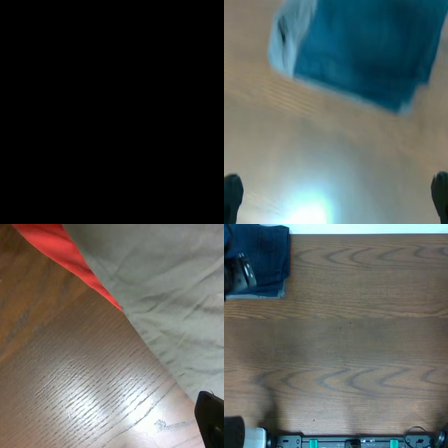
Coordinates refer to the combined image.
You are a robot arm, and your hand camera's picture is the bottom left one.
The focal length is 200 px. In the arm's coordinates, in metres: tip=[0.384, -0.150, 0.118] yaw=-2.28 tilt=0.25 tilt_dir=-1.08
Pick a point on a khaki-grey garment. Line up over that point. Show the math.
Khaki-grey garment: pixel (209, 305)
Going straight down, the gripper lands at: (84, 344)
Error right in the picture: about 0.125 m
Error up in the picture: about 0.044 m
Picture right, in the arm's axes = (cos(yaw), sin(yaw)) = (cos(-2.28), sin(-2.28)) = (-0.651, -0.759)
Picture up, in the arm's axes = (-sin(yaw), cos(yaw)) = (0.759, -0.651)
Move = error right * picture right + error up * picture up = 0.125 * (-0.651, -0.759) + 0.044 * (0.759, -0.651) = (-0.048, -0.124) m
New position = tip + move = (0.384, -0.150) + (-0.048, -0.124) = (0.336, -0.274) m
Distance to move = sqrt((-0.048)^2 + (-0.124)^2) = 0.133 m
Lined up already (within 0.02 m)? 0.133 >= 0.02, so no
